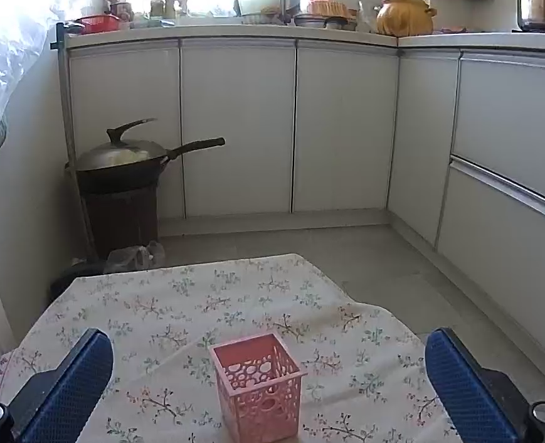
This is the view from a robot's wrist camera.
The estimated depth of the spot at [169, 145] from the camera is 1.32 m.
The spot at [434, 128] lies at roughly 1.17 m from the camera.
The spot at [434, 128] lies at roughly 1.17 m from the camera.
Of the spot at [224, 309] and the spot at [397, 266], the one farther from the camera is the spot at [397, 266].
